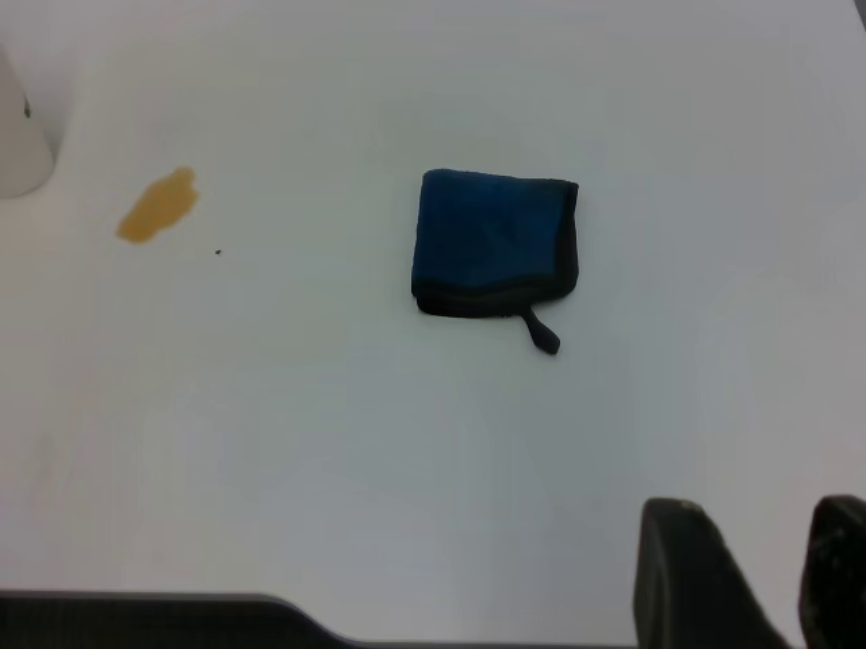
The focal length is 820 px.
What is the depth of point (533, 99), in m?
0.678
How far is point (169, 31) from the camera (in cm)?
73.3
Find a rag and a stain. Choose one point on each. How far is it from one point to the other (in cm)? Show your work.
Rag: at (490, 237), depth: about 58.4 cm
Stain: at (157, 204), depth: about 63.0 cm
Gap in the image plane: about 25.1 cm
Depth gap = 63.0 - 58.4 = 4.6 cm
Distance = sqrt(gap in the image plane^2 + depth gap^2) = sqrt(25.1^2 + 4.6^2) = 25.5 cm
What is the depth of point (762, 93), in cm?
67.2
